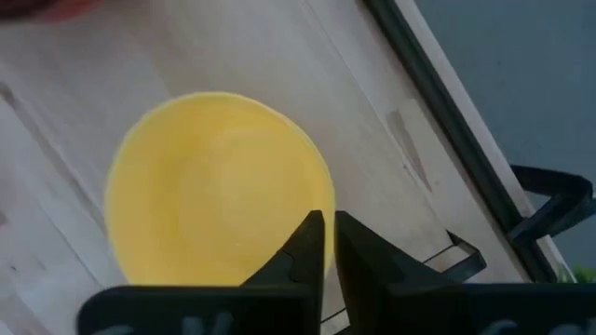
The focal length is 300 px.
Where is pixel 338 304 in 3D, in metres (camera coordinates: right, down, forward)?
(0.029, 0.099, 0.222)

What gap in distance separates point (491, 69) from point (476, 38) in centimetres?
13.5

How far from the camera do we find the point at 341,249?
0.296 ft

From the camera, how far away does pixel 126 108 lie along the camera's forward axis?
201 mm

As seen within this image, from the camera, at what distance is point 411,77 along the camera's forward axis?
1.101ft

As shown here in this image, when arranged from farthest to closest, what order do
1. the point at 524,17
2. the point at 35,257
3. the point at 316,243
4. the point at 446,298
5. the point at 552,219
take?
the point at 524,17
the point at 35,257
the point at 552,219
the point at 316,243
the point at 446,298

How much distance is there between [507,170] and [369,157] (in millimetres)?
234

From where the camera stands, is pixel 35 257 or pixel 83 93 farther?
pixel 35 257

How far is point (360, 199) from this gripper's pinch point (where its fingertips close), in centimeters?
10.4

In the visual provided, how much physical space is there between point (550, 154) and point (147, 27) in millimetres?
1530

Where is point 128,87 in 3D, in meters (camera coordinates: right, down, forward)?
(-0.113, -0.054, 0.199)

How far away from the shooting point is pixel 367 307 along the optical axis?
0.227ft

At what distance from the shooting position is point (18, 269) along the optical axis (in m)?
0.371

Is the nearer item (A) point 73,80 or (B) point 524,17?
(A) point 73,80

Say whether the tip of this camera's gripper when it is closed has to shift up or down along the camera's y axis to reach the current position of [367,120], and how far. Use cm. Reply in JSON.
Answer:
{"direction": "up", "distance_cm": 5.1}

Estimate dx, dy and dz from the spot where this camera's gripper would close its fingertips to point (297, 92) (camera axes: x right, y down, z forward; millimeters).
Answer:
(-12, -69, 89)

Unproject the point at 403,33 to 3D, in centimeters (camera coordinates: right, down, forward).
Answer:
(11.2, -14.7, 32.3)

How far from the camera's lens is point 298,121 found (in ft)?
0.659

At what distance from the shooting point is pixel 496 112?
1.215 meters

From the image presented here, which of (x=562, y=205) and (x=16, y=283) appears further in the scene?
(x=16, y=283)

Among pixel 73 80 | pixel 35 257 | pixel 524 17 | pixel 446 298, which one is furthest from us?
pixel 524 17

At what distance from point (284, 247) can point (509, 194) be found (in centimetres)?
36.4

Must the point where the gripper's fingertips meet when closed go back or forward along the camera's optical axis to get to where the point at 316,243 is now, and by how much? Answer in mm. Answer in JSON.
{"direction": "back", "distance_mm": 32}

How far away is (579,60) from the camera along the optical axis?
1188mm

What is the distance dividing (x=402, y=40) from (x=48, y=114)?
323 mm

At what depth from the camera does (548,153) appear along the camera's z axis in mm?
1228

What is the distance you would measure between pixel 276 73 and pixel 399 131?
0.199 m
